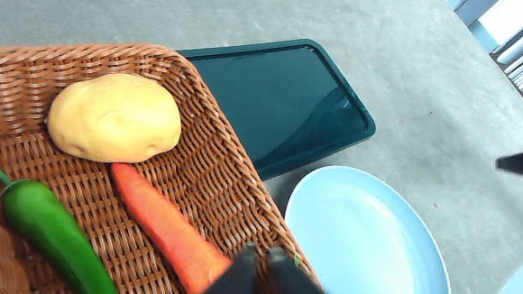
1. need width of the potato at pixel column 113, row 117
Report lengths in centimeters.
approx. 6.3 cm
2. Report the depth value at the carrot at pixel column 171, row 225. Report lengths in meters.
approx. 0.290 m
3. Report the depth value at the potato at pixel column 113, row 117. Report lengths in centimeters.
approx. 27.9 cm
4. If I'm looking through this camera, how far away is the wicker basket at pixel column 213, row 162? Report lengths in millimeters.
approx. 337 mm
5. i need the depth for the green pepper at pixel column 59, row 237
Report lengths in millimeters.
approx. 250 mm
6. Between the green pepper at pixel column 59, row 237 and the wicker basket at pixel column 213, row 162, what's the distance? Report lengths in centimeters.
approx. 12.9 cm
